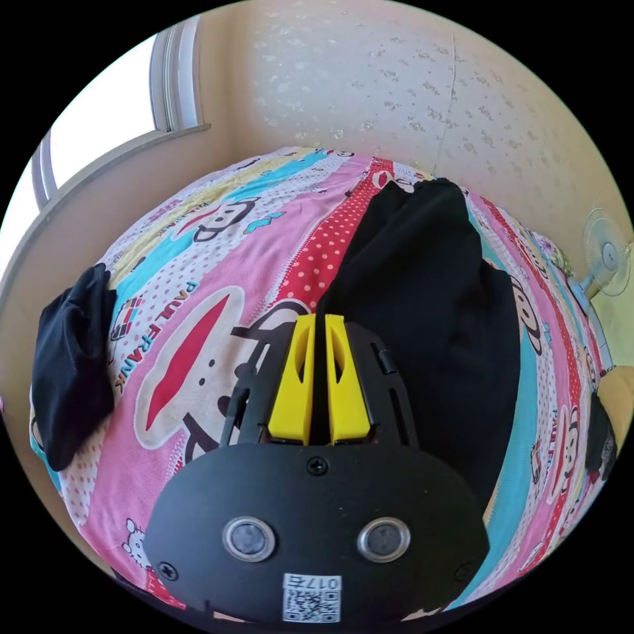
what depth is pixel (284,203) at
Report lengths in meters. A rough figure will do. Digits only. 0.33
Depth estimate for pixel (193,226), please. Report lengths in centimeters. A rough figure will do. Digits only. 30
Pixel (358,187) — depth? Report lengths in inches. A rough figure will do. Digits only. 16
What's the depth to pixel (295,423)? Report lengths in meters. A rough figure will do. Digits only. 0.06
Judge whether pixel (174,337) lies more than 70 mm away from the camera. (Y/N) Y
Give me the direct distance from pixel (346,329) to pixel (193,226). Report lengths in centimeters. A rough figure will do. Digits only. 38
